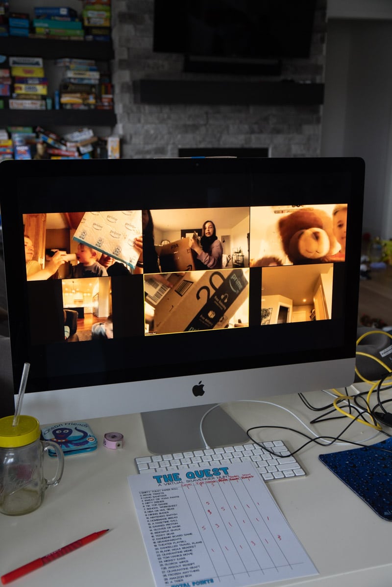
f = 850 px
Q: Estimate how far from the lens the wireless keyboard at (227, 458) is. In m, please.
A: 1.385
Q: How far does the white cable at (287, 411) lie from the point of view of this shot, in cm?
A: 155.0
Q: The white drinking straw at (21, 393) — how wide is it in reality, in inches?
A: 0.3
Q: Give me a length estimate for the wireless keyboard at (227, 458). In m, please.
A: 0.261
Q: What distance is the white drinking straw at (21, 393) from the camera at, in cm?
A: 128.0
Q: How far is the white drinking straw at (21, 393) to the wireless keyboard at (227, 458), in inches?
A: 13.9
